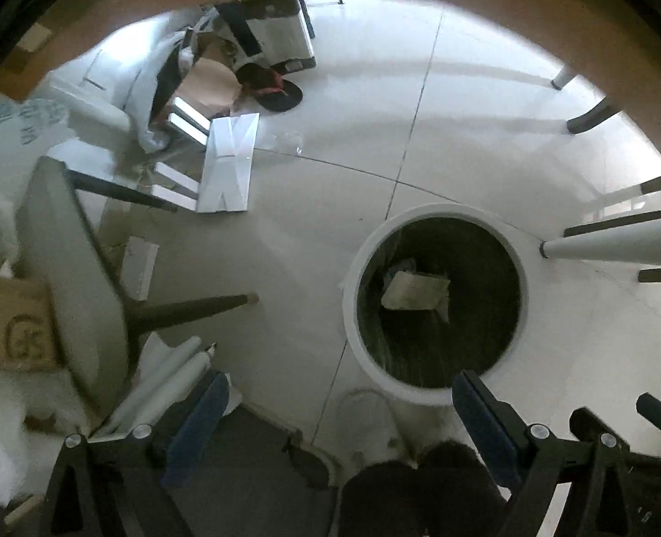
true distance pixel (548, 326) to pixel (445, 431) (meters):
0.361
pixel (350, 93) depth (meters):
0.625
pixel (299, 276) depth value (meters):
0.624
camera range to pixel (260, 79) (meters):
0.619
pixel (211, 176) vs pixel (445, 431) farther:
pixel (211, 176)
